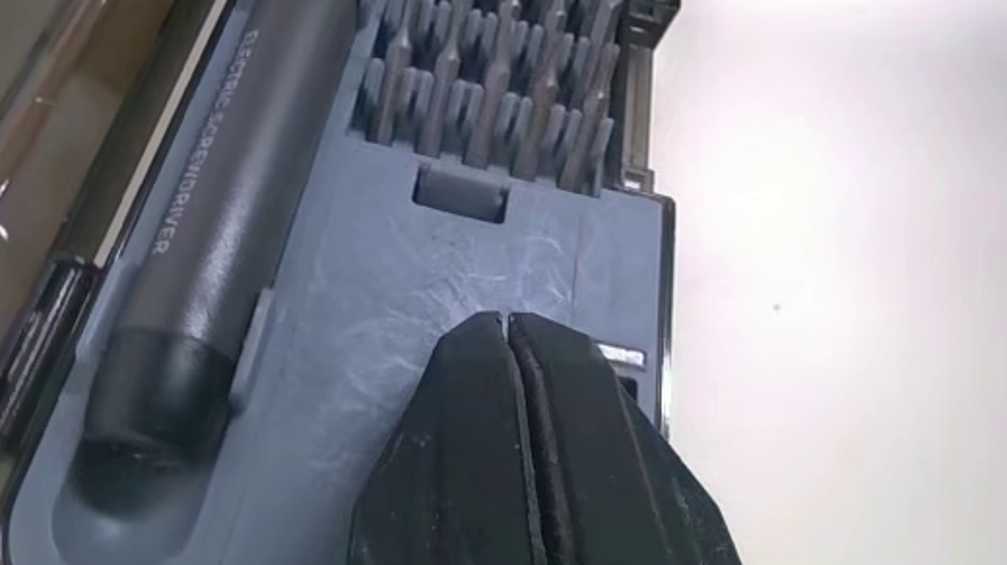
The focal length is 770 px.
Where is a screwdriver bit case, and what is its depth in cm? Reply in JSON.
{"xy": [482, 179], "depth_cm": 12.2}
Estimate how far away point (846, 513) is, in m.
0.12
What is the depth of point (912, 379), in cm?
13.4
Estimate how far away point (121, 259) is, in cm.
10.3
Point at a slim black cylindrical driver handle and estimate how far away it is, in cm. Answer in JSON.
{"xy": [158, 398], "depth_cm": 9.0}
